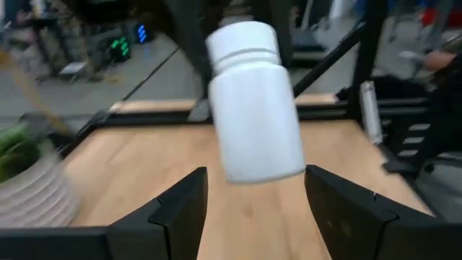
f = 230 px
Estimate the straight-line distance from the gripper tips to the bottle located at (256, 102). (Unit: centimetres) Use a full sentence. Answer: The bottle located at (256, 102) is located 3.4 cm from the end effector's fingertips.
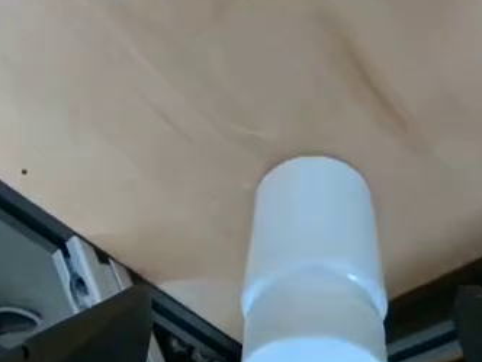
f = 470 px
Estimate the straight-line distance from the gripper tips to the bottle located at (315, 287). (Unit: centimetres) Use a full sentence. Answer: The bottle located at (315, 287) is located 1.7 cm from the end effector's fingertips.
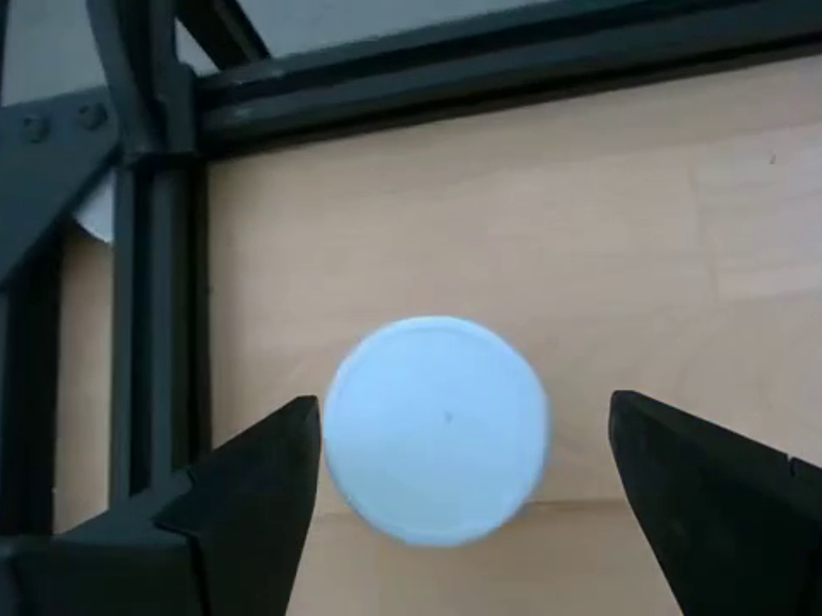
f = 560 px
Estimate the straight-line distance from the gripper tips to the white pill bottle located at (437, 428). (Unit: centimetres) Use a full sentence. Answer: The white pill bottle located at (437, 428) is located 2.2 cm from the end effector's fingertips.
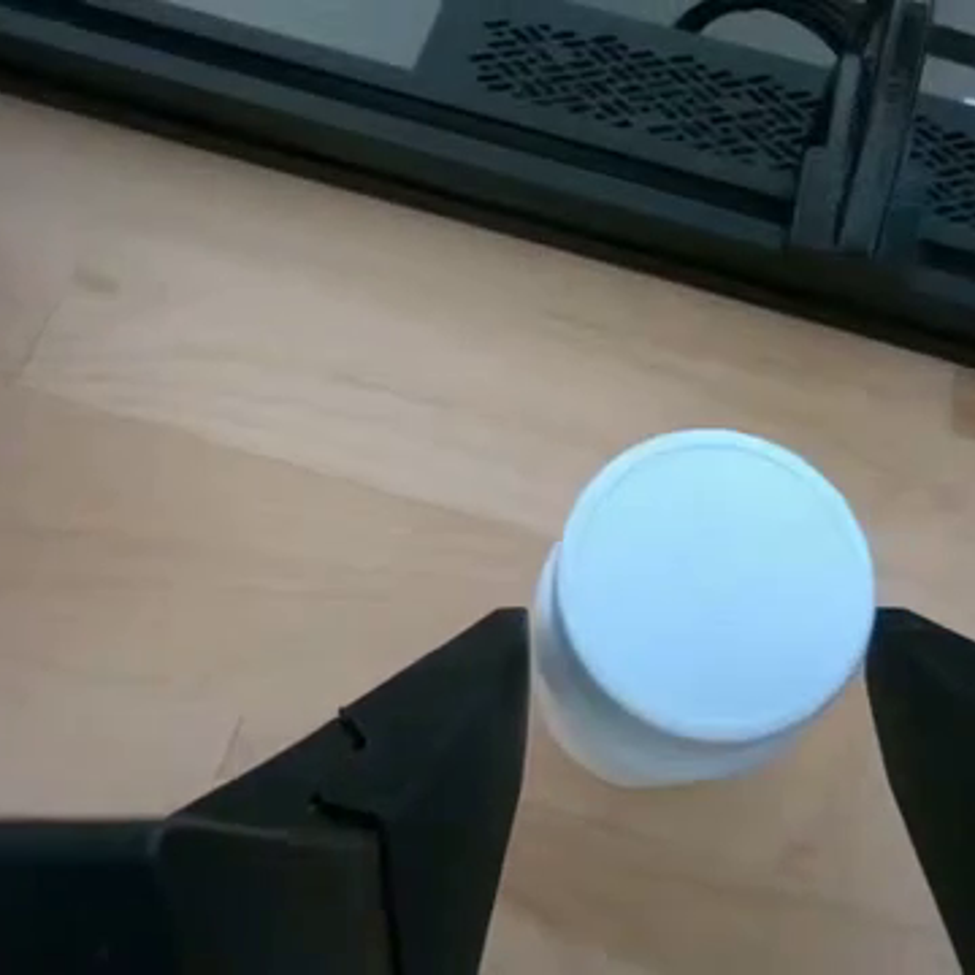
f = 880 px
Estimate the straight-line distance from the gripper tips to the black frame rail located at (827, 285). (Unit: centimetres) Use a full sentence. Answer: The black frame rail located at (827, 285) is located 9.8 cm from the end effector's fingertips.
